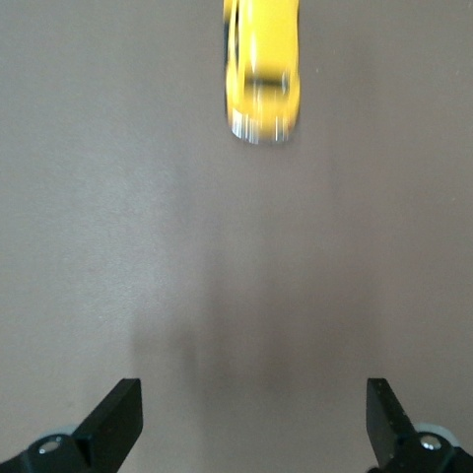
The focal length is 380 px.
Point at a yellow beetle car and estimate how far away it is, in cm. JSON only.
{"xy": [259, 27], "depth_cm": 21.1}
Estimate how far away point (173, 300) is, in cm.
22.5
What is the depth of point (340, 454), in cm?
23.8
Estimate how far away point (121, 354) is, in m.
0.217
